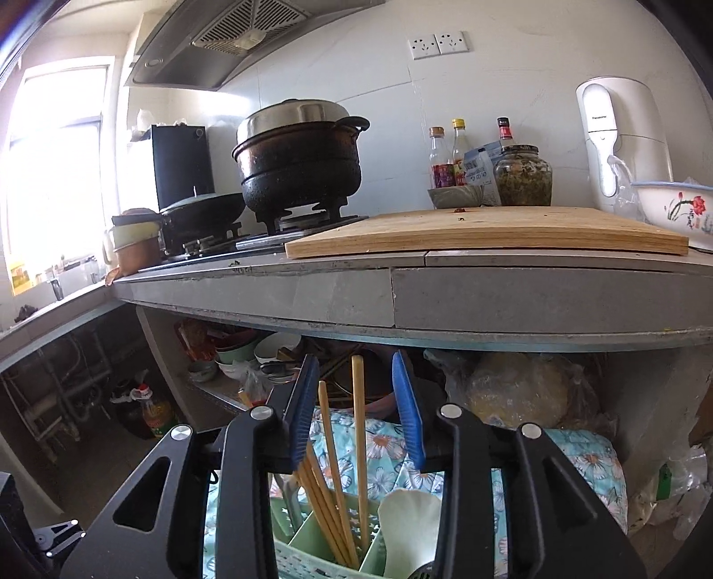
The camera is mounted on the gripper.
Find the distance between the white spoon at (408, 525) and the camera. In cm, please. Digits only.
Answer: 14.2
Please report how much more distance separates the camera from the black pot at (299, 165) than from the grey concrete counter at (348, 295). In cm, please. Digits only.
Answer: 19.4
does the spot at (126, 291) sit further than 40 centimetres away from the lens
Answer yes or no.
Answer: yes
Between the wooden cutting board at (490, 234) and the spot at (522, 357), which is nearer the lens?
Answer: wooden cutting board at (490, 234)
